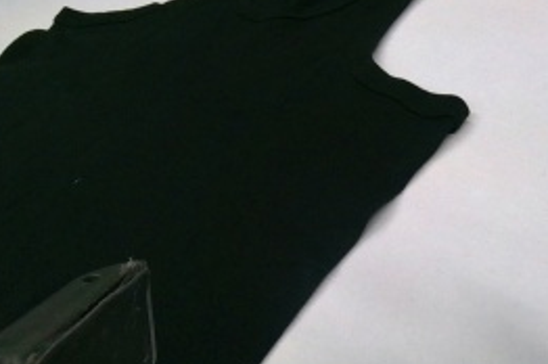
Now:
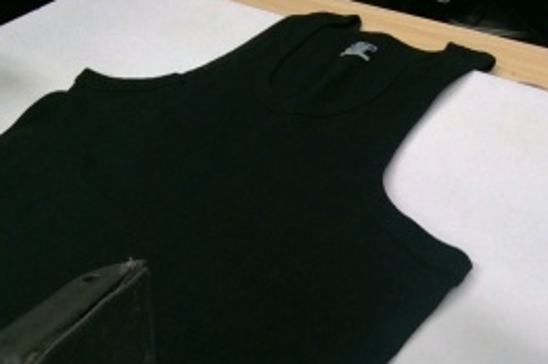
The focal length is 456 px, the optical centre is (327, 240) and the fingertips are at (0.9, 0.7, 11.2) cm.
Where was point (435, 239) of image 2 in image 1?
[429, 93]
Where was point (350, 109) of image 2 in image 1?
[334, 8]
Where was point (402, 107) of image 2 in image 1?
out of view
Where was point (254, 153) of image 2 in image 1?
[240, 54]
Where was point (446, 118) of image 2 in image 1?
[435, 1]
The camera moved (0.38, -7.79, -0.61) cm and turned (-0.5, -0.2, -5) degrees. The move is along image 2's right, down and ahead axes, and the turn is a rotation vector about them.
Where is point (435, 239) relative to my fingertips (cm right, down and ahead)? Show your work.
Same point in image 1: (429, 93)
Lens distortion: small
With the camera's turn undone = (429, 93) rotated by (0.5, 0.2, 5) degrees = (444, 98)
Disparity in y = 98 - 239 = -141 px
Pixels from centre = 98 - 240 = -142 px
Depth = (focal length * move down - pixels from centre * move ahead) / disparity = (456 * (-7.79) - (-142) * (-0.61)) / (-141) = (-3552.24 - 86.62) / (-141) = -3638.86 / (-141) = 25.8 cm
Right of the camera = (x - centre x) * depth / focal length = (435 - 327) * 25.8 / 456 = 6.1 cm
Down from the camera = (y - centre y) * depth / focal length = (239 - 240) * 25.8 / 456 = -0.1 cm
From the fingertips = (right, down, depth) - fingertips = (6.1, -0.1, 25.8) - (0.9, 0.7, 11.2) = (5.2, -0.8, 14.6) cm
Between the fingers? no
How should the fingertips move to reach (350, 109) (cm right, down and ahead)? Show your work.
Same point in image 1: (334, 8)
Lens distortion: small
With the camera's turn undone = (334, 8) rotated by (0.5, 0.2, 5) degrees = (356, 5)
Disparity in y = 5 - 109 = -104 px
Pixels from centre = 5 - 240 = -235 px
Depth = (focal length * move down - pixels from centre * move ahead) / disparity = (456 * (-7.79) - (-235) * (-0.61)) / (-104) = (-3552.24 - 143.35) / (-104) = -3695.59 / (-104) = 35.5 cm
Right of the camera = (x - centre x) * depth / focal length = (350 - 327) * 35.5 / 456 = 1.8 cm
Down from the camera = (y - centre y) * depth / focal length = (109 - 240) * 35.5 / 456 = -10.2 cm
From the fingertips = (right, down, depth) - fingertips = (1.8, -10.2, 35.5) - (0.9, 0.7, 11.2) = (0.9, -10.9, 24.3) cm
Between the fingers? no
